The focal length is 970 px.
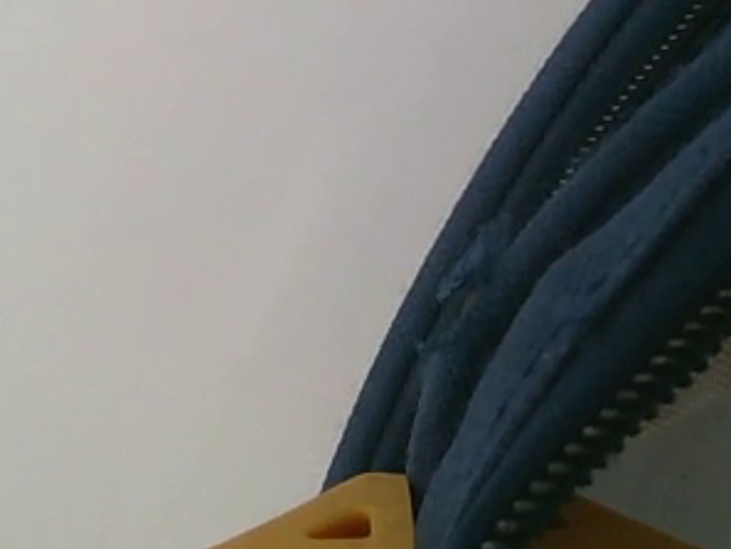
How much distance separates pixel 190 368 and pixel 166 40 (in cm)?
17.1

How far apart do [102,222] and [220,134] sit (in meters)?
0.069

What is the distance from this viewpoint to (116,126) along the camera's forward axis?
1.469ft

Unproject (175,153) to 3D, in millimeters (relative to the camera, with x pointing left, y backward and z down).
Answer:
(90, -462, -58)

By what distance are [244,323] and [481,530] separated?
0.450 meters

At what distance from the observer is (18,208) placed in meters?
0.451

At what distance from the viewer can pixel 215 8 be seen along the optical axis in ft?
1.438

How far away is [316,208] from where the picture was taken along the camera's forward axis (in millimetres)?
496

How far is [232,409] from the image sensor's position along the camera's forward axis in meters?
0.531

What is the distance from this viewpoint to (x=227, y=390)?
1.721ft

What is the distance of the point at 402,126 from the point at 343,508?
41.8 cm

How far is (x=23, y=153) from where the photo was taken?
17.35 inches

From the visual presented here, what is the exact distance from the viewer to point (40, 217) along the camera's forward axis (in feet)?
1.494

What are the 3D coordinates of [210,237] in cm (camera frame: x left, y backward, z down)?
(7.6, -48.5, -1.9)

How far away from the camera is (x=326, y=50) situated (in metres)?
0.462

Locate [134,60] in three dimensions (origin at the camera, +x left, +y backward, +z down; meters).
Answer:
(0.105, -0.437, -0.097)

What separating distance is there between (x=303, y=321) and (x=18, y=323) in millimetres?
140
